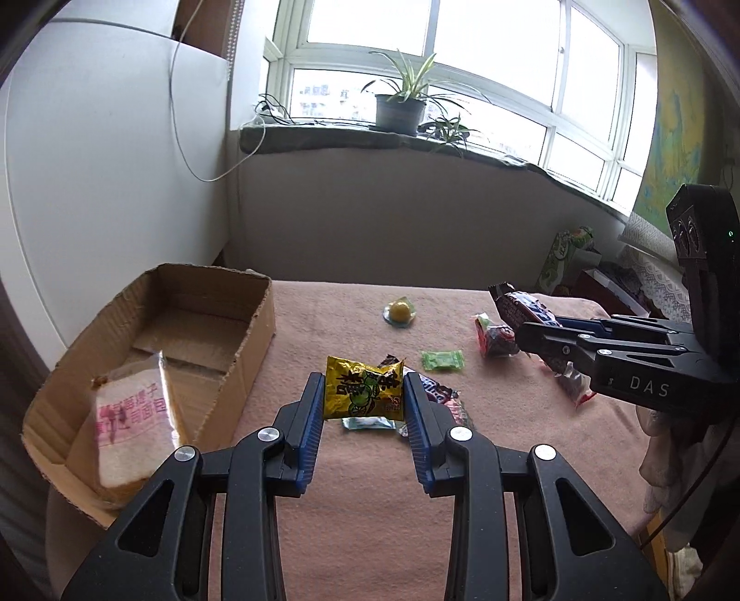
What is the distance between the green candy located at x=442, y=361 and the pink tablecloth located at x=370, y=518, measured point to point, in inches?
Around 7.0 inches, point to point.

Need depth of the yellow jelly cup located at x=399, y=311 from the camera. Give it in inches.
About 13.2 inches from the camera.

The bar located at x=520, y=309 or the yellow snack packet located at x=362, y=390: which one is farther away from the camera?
The bar is farther.

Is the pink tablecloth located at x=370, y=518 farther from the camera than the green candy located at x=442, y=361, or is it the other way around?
The green candy is the more distant one.

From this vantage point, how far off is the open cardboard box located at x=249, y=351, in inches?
That's 8.4 inches.

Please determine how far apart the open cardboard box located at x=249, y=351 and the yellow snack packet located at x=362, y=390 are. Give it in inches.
About 5.3 inches, straight-line.

